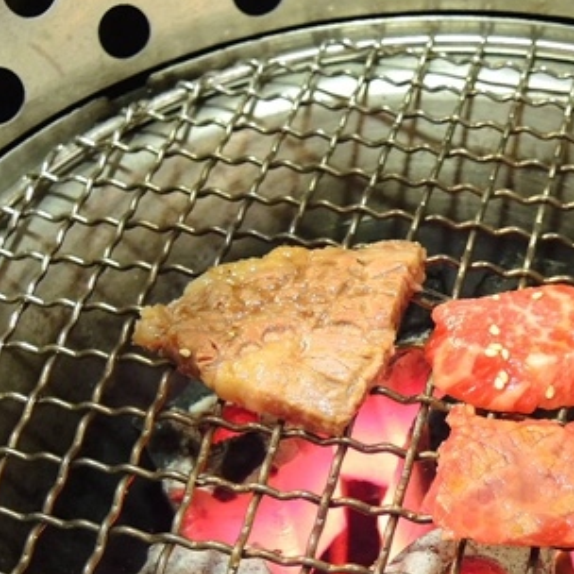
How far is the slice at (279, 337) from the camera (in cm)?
29.6
